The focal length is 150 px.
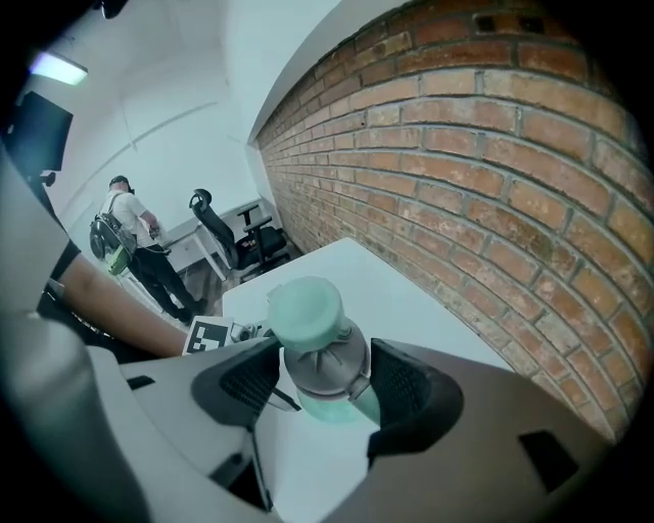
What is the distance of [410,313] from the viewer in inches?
15.23

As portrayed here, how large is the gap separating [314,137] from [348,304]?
724mm

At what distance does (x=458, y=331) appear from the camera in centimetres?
31.1

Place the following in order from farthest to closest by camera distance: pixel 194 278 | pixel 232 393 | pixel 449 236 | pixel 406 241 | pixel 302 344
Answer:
pixel 194 278, pixel 406 241, pixel 449 236, pixel 302 344, pixel 232 393

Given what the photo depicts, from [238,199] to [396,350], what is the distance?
2375 mm

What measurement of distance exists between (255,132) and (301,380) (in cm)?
177.0

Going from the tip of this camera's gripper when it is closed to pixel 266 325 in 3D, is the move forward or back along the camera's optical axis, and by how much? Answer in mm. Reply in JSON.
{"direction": "forward", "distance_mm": 149}

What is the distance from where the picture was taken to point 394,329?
363 millimetres

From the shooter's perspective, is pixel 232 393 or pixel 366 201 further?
pixel 366 201

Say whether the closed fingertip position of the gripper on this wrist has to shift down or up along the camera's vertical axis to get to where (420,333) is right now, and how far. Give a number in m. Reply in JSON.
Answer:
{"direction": "down", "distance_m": 0.120}

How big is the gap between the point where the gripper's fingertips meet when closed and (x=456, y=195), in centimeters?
36.9

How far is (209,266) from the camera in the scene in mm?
2163

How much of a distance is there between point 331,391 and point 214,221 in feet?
4.84

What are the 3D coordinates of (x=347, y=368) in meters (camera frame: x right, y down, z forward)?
(0.016, 0.065, 0.087)

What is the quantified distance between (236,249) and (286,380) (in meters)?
1.27

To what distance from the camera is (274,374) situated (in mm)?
83

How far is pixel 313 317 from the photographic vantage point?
0.06m

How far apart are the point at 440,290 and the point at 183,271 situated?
3219mm

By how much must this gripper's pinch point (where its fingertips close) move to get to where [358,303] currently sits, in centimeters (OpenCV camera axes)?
(11.0, 5.9, 33.5)

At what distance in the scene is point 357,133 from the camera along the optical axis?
383mm

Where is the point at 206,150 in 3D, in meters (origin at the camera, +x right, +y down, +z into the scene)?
(-1.485, -1.477, 1.414)

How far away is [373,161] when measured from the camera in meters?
0.39

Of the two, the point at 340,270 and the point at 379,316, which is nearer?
the point at 379,316

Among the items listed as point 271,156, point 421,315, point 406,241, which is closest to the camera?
point 421,315

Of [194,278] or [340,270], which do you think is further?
[194,278]

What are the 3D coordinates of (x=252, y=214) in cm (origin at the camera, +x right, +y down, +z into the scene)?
(-103.0, -76.4, 208.5)

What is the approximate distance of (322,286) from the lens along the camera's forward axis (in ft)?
0.25
